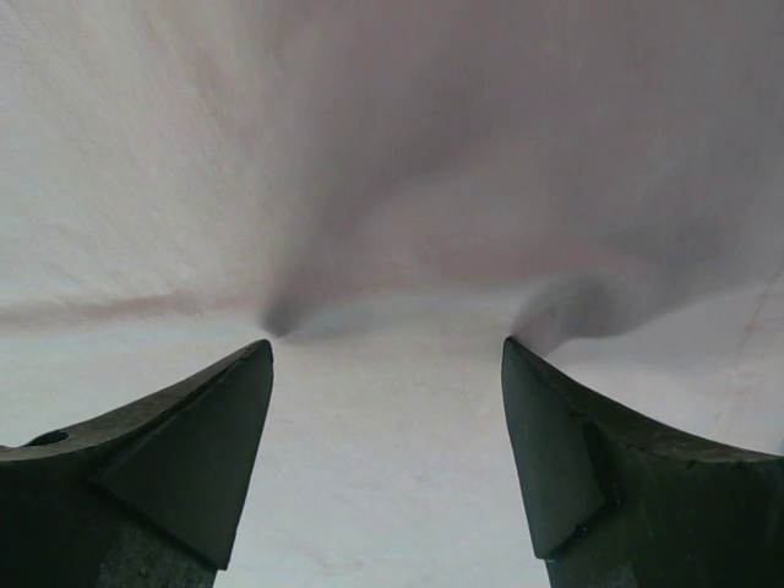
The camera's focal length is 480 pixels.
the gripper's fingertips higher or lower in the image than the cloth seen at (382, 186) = lower
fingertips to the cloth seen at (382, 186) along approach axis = 1 cm
